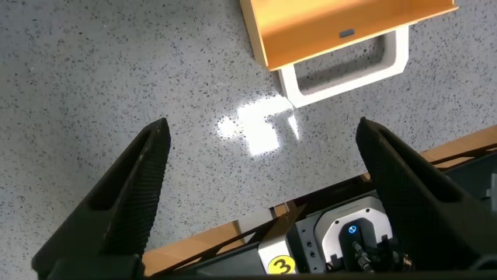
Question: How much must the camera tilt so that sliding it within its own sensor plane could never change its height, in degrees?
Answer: 24°.

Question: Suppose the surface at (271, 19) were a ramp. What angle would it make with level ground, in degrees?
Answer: 1°.

